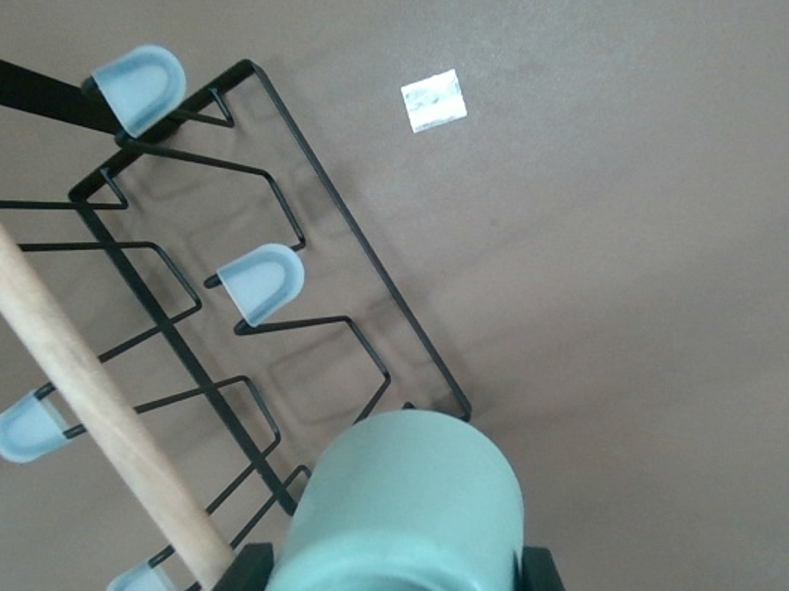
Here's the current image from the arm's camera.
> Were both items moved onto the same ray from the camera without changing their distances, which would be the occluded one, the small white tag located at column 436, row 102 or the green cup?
the small white tag
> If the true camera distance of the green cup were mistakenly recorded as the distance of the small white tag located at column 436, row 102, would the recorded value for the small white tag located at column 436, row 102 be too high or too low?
too low
